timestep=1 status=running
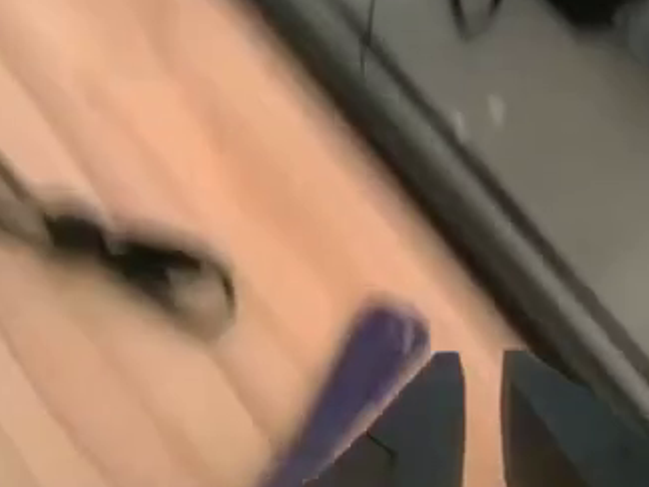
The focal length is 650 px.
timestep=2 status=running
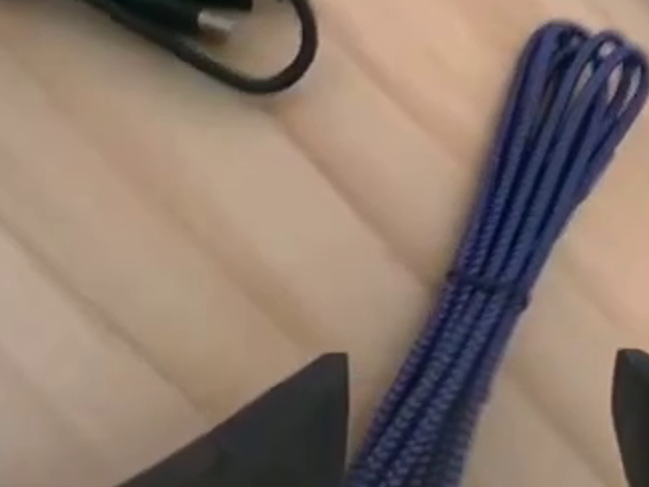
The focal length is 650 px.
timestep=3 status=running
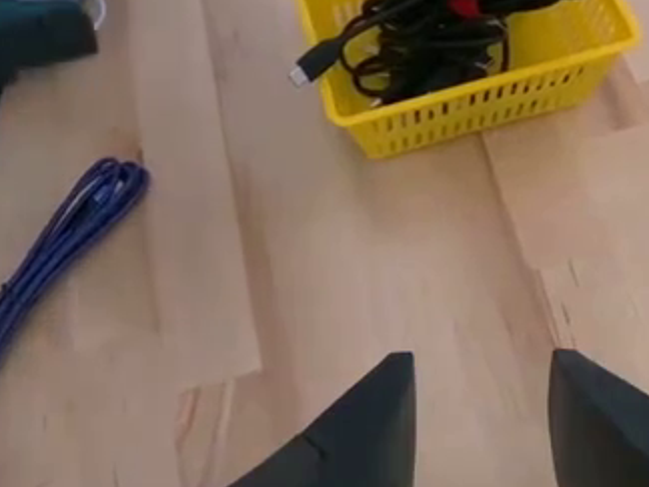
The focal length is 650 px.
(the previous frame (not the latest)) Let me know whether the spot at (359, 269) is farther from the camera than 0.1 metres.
Yes.
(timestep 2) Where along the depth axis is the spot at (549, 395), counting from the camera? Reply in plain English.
Roughly 0.141 metres.
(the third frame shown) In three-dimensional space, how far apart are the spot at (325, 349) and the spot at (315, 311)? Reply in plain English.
The distance is about 0.020 metres.
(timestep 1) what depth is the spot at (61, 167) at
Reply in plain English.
0.256 metres, roughly.
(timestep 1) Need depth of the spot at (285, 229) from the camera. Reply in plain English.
Around 0.278 metres.
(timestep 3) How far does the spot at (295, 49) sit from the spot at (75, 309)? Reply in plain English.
That's roughly 0.189 metres.
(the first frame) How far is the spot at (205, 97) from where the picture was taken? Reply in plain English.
That's 0.296 metres.
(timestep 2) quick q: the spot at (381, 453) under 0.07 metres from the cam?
No.
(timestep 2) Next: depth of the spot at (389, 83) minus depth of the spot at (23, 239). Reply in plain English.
Around 0.024 metres, I think.
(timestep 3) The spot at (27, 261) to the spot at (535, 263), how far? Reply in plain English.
Straight line: 0.257 metres.
